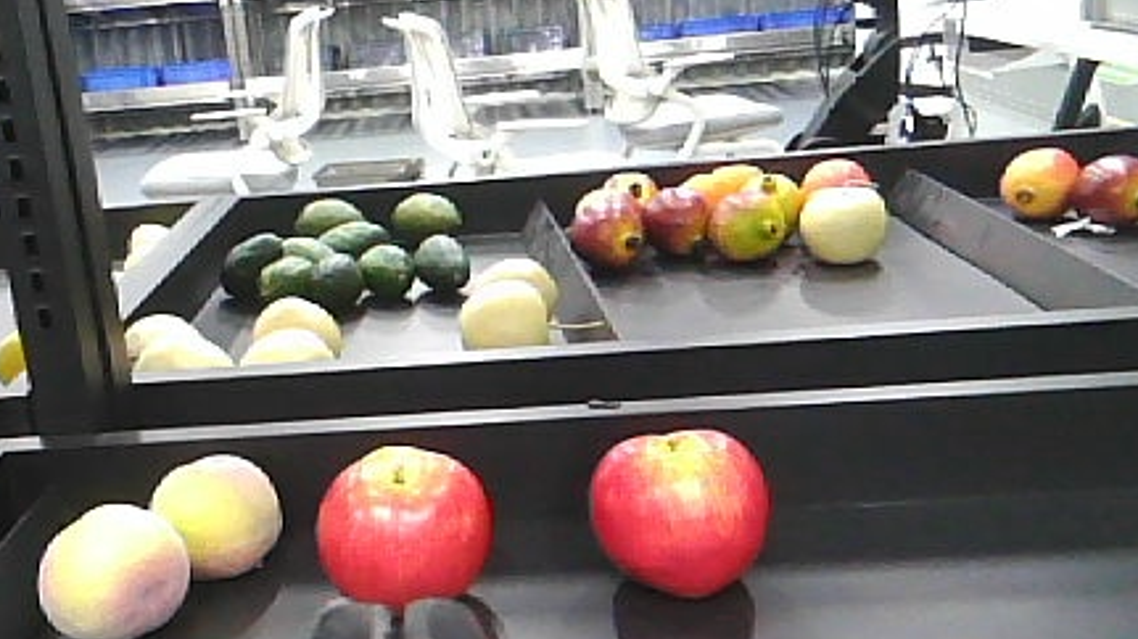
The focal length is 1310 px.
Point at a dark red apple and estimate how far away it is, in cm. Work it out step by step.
Pixel: (1112, 191)
Endpoints: (1100, 223), (1133, 157)
Apparent size = √((1133 - 1100)² + (223 - 157)²) = 74 px
Real size ≈ 7.2 cm
Distance = focal length · real size / apparent size = 1310 · 7.2 / 74 = 127.5 cm
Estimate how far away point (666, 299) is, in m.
1.277
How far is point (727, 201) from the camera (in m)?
1.375
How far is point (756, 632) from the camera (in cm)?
68.9
